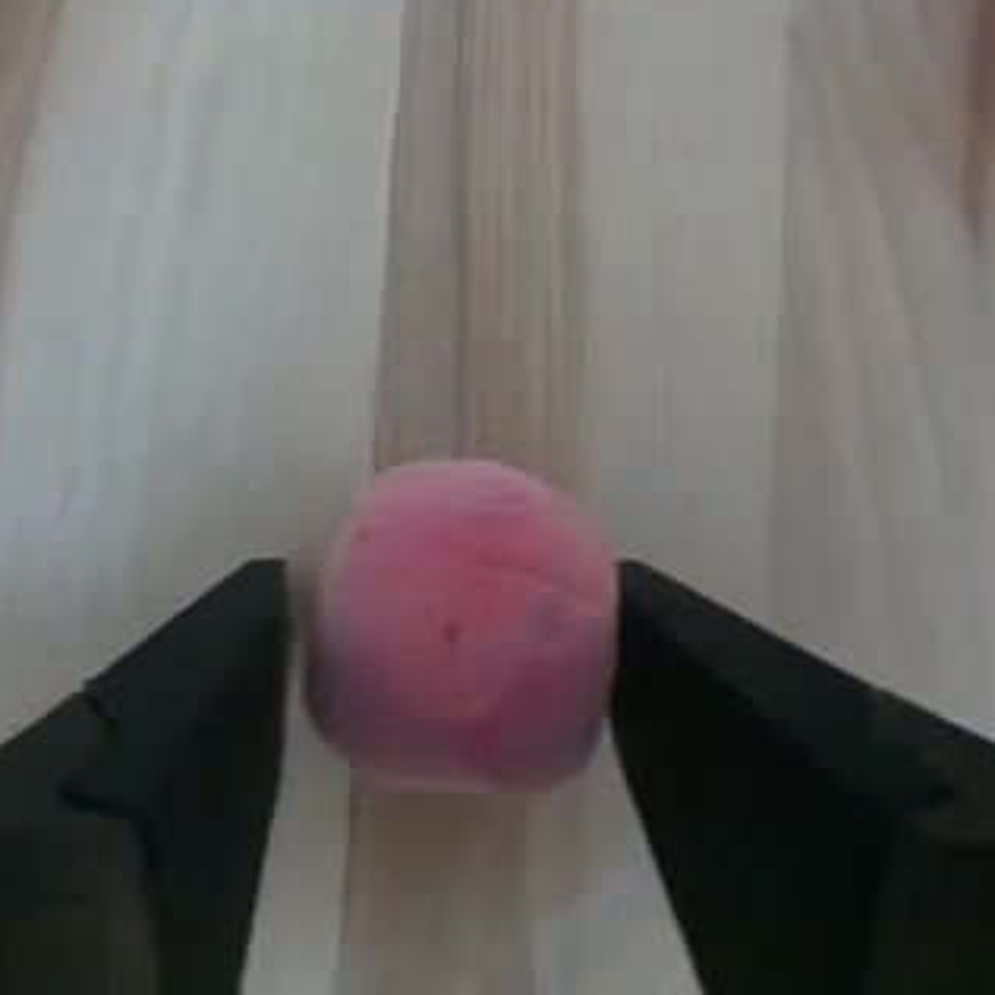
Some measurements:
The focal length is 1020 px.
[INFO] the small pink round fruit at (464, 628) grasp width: 2.6 cm
